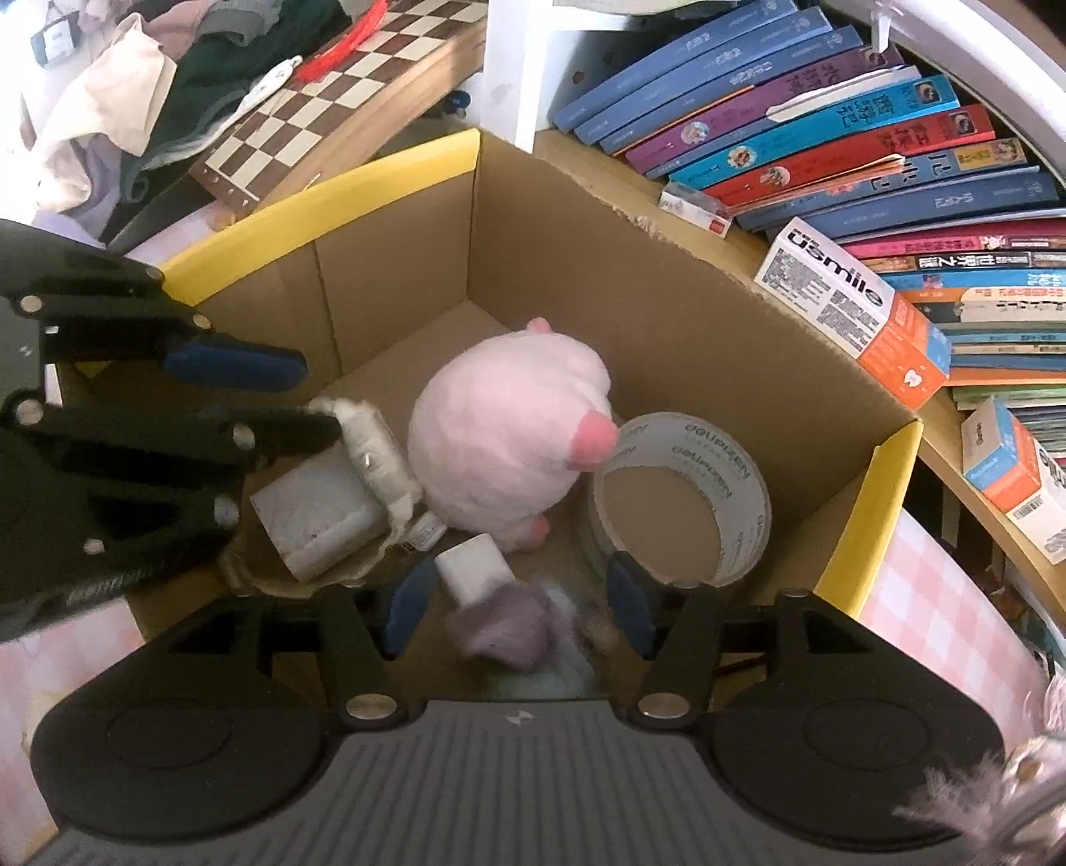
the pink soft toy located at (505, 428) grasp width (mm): 64
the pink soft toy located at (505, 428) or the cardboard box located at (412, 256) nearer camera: pink soft toy
